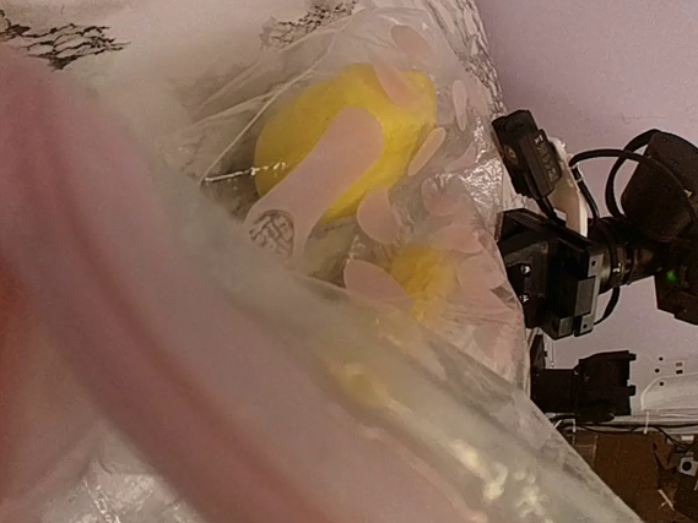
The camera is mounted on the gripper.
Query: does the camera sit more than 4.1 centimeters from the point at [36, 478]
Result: yep
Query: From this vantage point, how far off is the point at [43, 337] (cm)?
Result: about 9.4 centimeters
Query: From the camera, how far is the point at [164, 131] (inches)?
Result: about 5.2 inches
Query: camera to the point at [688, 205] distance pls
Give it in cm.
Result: about 21.2 centimeters
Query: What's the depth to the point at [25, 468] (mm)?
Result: about 82 millimeters
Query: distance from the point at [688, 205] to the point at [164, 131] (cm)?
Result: about 30.4 centimeters
